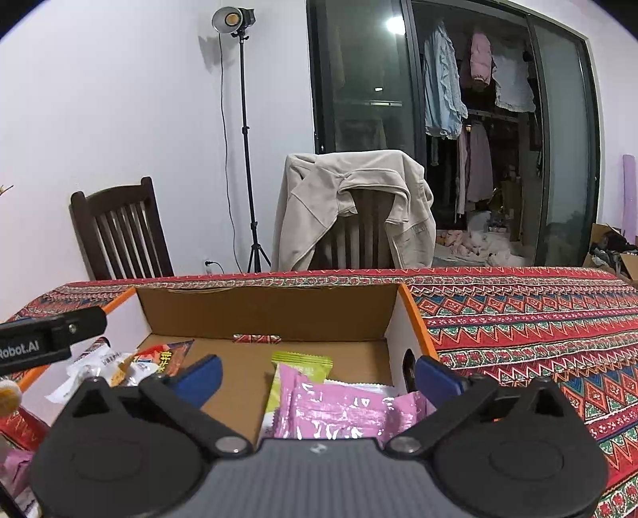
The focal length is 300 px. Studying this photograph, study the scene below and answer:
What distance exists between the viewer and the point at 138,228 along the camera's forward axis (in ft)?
2.904

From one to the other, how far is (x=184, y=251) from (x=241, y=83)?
3.299 feet

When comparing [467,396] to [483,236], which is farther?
[483,236]

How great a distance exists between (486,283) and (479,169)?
2.901m

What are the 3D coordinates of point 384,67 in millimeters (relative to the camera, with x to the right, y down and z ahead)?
(412, -1406, 1480)

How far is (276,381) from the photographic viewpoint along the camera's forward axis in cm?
23.1

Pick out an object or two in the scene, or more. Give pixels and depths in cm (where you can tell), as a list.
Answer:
- beige jacket (319, 199): 97.8 cm
- red patterned tablecloth (518, 318): 33.4 cm
- pink packet (339, 410)
- open cardboard box (262, 306): 31.6 cm
- green packet (300, 360): 26.4 cm

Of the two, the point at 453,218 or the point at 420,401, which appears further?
the point at 453,218

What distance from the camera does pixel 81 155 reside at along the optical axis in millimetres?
592

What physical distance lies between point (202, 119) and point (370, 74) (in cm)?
107.7

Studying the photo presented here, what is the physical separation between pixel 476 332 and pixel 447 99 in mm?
2309

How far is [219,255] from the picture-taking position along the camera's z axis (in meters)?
1.539

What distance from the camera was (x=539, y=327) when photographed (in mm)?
310

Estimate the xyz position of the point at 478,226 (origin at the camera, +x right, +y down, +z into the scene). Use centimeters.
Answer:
(189.1, -73.5, 313.4)

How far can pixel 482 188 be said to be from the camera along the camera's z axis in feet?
9.112

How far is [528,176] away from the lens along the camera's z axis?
107.08 inches

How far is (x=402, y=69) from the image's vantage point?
57.44 inches

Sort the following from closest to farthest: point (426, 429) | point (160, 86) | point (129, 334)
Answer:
point (426, 429), point (129, 334), point (160, 86)
